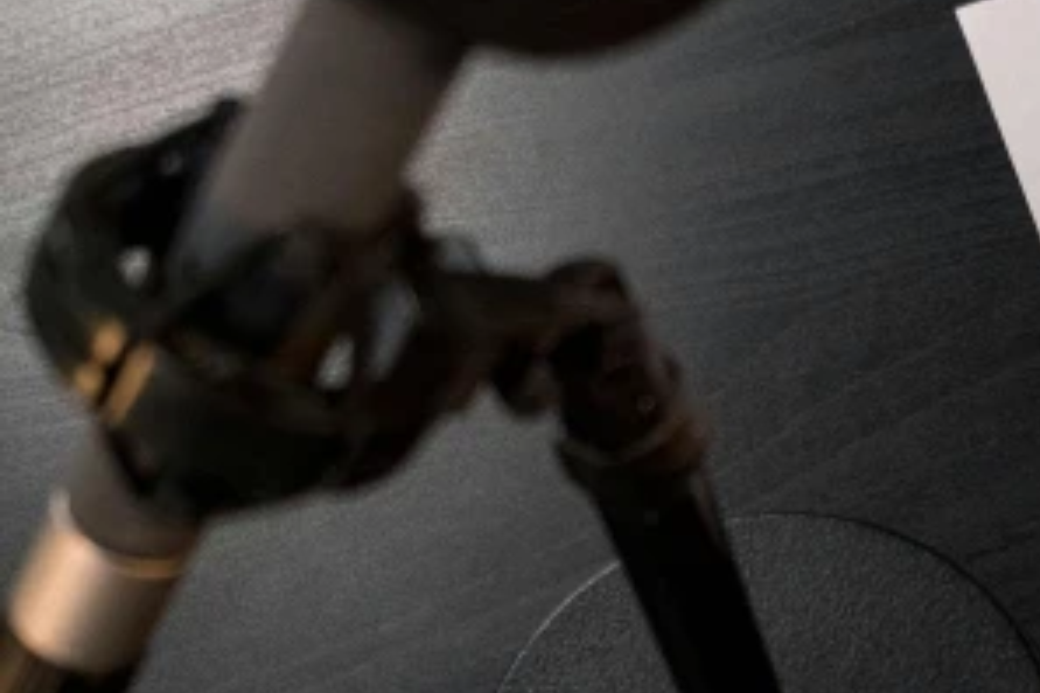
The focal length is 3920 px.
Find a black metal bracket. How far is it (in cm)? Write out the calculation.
Position in the image: (299, 337)
Edge pixels: (26, 302), (656, 372)
Size in the image = √((656 - 26)² + (372 - 302)²) = 634 px
True size ≈ 9.0 cm
Depth = focal length · true size / size in the image = 3920 · 9.0 / 634 = 55.6 cm
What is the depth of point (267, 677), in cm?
80.1
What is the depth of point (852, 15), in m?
0.89
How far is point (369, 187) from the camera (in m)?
0.54
